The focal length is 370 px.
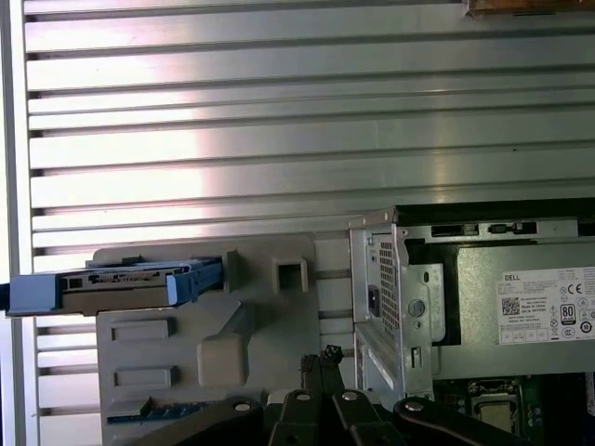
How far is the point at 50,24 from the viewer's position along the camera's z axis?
0.371 metres

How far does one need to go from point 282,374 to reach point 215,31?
0.352m

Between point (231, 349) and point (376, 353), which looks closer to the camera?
point (231, 349)

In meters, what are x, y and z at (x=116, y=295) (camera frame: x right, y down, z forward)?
(-0.105, 0.039, 0.212)

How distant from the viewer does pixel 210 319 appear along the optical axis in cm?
35.8

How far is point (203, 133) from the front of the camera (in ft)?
1.215

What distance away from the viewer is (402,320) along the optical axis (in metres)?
0.199

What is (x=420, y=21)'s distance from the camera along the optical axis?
37.6 centimetres

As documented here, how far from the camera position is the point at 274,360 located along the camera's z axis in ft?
1.182

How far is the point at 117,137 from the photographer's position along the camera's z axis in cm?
36.9

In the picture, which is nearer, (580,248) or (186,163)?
(580,248)

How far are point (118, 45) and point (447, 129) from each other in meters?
0.347

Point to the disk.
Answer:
(131, 280)

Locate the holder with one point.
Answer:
[250,315]

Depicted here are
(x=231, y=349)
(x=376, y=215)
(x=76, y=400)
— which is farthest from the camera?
(x=76, y=400)

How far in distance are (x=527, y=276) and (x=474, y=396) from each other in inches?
7.49

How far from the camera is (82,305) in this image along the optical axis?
0.212m

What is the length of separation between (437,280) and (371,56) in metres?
0.268

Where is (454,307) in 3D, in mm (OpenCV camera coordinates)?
(87, 44, 203)
